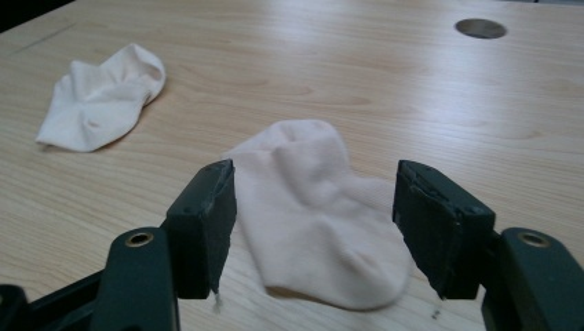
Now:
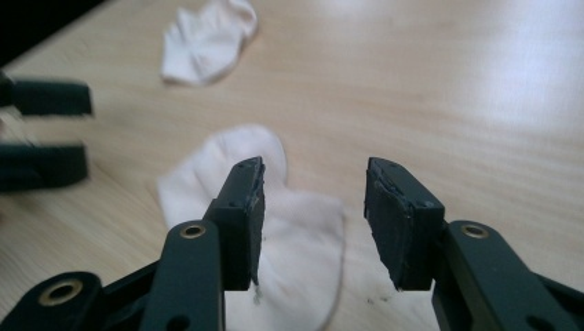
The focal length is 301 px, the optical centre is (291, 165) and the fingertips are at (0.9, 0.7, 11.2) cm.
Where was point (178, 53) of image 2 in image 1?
[65, 109]
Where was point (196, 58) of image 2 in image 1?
[85, 118]
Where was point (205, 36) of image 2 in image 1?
[103, 89]
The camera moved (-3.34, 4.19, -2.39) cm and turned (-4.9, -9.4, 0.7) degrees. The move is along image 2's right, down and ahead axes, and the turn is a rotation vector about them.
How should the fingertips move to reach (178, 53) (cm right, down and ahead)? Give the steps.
Match in image 1: (65, 109)
Lens distortion: small
Corrected for the turn = (65, 109) rotated by (4.9, 9.4, -0.7) degrees = (130, 91)
Shift in x = 130 − 178 = -48 px
Pixels from centre = 130 − 291 = -161 px
Depth = (focal length × move right − pixels from centre × move ahead) / shift = (301 × (-3.34) − (-161) × (-2.39)) / (-48) = (-1005.34 − 384.79) / (-48) = -1390.13 / (-48) = 29.0 cm
Right of the camera ≈ -11.0 cm
Down from the camera ≈ -10.9 cm
From the fingertips = (right, down, depth) − fingertips = (-11.0, -10.9, 29.0) − (0.9, 0.7, 11.2) = (-11.9, -11.6, 17.8) cm
Between the fingers? no
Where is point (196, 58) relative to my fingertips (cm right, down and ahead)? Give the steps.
Match in image 1: (85, 118)
Lens distortion: small
Corrected for the turn = (85, 118) rotated by (4.9, 9.4, -0.7) degrees = (148, 99)
Shift in x = 148 − 196 = -48 px
Pixels from centre = 148 − 291 = -143 px
Depth = (focal length × move right − pixels from centre × move ahead) / shift = (301 × (-3.34) − (-143) × (-2.39)) / (-48) = (-1005.34 − 341.77) / (-48) = -1347.11 / (-48) = 28.1 cm
Right of the camera = (x − centre x) × depth / focal length = (196 − 291) × 28.1 / 301 = -8.9 cm
Down from the camera = (y − centre y) × depth / focal length = (58 − 165) × 28.1 / 301 = -10.0 cm
From the fingertips = (right, down, depth) − fingertips = (-8.9, -10.0, 28.1) − (0.9, 0.7, 11.2) = (-9.8, -10.7, 16.9) cm
Between the fingers? no
